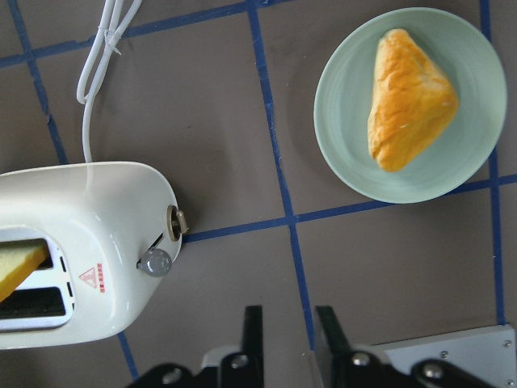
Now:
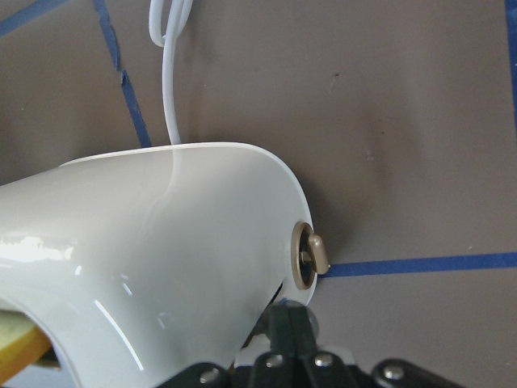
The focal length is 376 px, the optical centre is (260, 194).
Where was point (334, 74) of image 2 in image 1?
[188, 126]
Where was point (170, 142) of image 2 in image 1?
[84, 161]
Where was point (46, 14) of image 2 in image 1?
out of view
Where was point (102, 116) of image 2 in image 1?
[29, 143]
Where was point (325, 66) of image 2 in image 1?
[183, 122]
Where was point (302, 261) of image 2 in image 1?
[173, 226]
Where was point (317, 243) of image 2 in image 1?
[180, 215]
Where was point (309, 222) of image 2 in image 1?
[176, 205]
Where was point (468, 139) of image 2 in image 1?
[254, 161]
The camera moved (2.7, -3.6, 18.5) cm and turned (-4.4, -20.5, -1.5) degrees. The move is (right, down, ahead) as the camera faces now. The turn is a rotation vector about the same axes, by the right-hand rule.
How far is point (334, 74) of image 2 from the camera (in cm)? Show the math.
Same point in image 1: (188, 126)
Lens distortion: small
Without the rotation = (188, 126) rotated by (4.4, 20.5, 1.5) degrees = (326, 96)
Disparity in y = 96 - 74 = 22 px
Pixels from centre = 96 - 194 = -98 px
Depth = (focal length * move down - pixels from centre * move ahead) / disparity = (376 * (-3.6) - (-98) * 18.5) / 22 = (-1353.6 - (-1813)) / 22 = 459.4 / 22 = 20.9 cm
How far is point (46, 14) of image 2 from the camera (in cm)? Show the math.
Same point in image 1: out of view, so can't triangulate
Depth by eye ~ 27.6 cm
